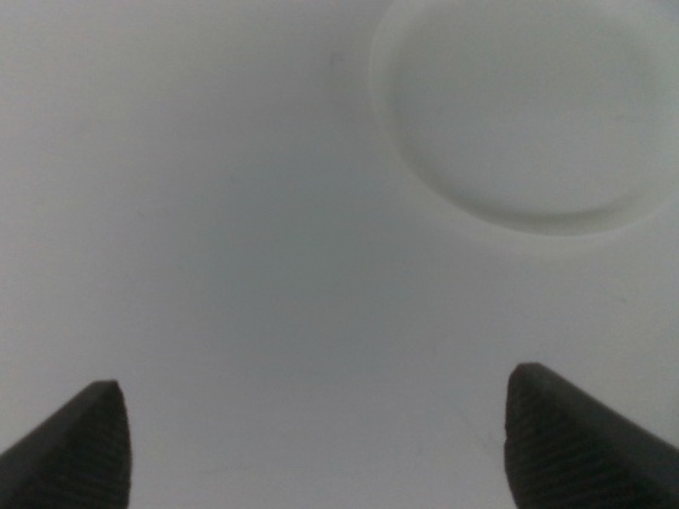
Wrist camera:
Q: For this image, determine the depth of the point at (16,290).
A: Around 32.1 cm
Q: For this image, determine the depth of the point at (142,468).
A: Around 29.7 cm
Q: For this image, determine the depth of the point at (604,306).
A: Around 34.3 cm
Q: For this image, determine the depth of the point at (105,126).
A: Around 35.7 cm
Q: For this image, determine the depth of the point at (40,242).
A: Around 33.1 cm
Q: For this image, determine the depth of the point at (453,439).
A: Around 31.3 cm
